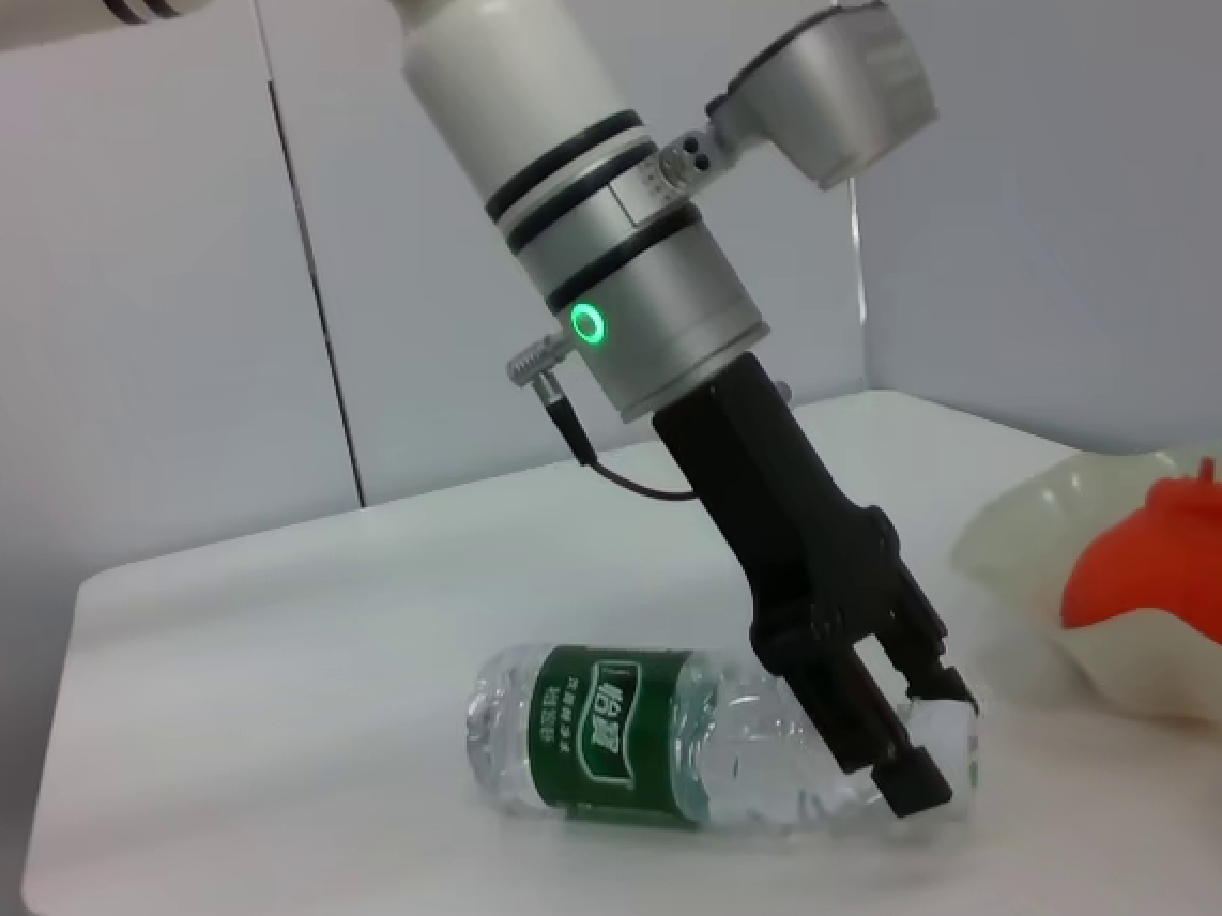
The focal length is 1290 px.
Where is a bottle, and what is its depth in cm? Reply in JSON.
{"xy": [696, 739], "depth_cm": 43.6}
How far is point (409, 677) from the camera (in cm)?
63.0
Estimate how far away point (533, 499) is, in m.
0.874
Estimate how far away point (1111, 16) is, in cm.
70.1
